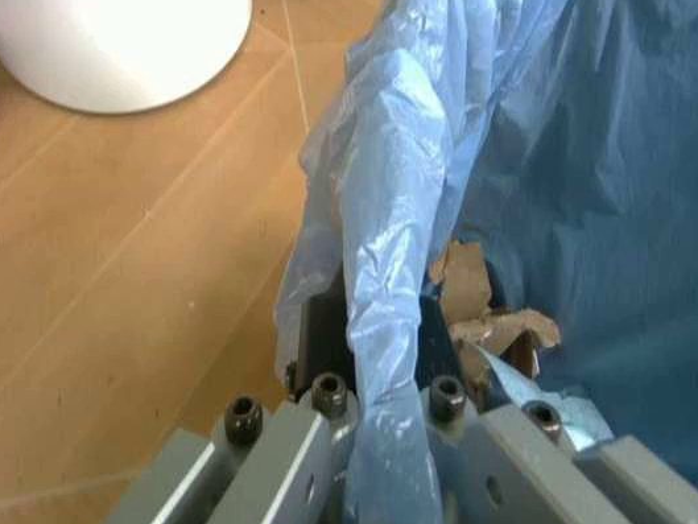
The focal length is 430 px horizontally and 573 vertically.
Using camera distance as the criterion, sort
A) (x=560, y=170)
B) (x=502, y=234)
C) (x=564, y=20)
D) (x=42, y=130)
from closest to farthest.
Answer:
(x=564, y=20), (x=560, y=170), (x=502, y=234), (x=42, y=130)

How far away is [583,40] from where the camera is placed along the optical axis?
0.19m

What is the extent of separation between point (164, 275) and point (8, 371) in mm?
159

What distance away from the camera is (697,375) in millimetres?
206

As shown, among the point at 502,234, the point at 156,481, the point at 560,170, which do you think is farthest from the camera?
the point at 502,234

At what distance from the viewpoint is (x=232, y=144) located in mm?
540

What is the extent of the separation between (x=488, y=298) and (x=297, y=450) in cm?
19.2

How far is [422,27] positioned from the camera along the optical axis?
0.12m

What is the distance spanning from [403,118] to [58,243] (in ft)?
1.56

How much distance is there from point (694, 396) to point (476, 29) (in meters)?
0.17

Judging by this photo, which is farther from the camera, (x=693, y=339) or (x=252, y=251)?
(x=252, y=251)

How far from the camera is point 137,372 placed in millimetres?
415

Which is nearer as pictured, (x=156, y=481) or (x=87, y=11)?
(x=156, y=481)

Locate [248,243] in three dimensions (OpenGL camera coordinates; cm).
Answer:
(-11.6, 1.6, -49.1)

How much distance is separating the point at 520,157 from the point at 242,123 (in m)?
0.41

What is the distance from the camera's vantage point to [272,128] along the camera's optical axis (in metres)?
0.56

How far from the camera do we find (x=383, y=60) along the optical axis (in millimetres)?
116

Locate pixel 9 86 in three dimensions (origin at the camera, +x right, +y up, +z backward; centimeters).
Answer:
(-42.3, 16.4, -51.7)

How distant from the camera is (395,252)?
9.9 cm

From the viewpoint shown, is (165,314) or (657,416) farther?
(165,314)

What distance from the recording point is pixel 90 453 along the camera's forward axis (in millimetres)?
381

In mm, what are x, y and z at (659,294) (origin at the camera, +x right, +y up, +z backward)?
(148, -12, -211)

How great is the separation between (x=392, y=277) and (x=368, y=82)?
0.139 ft
